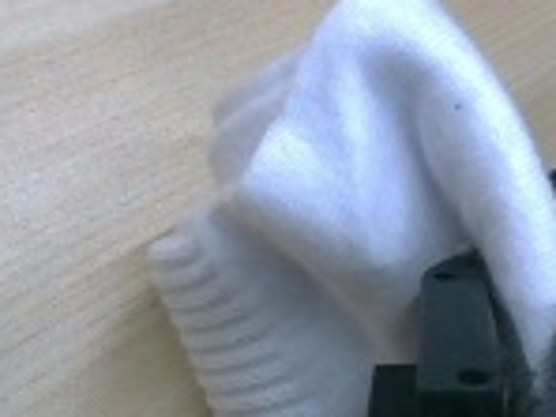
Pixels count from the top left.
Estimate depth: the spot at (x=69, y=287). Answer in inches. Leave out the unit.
5.6
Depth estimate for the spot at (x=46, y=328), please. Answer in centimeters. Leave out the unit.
13.9
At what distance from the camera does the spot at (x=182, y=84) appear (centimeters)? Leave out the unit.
16.9
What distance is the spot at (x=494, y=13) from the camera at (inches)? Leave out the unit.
8.8
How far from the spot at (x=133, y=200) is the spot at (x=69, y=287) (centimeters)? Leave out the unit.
2.0
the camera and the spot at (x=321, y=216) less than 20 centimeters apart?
yes
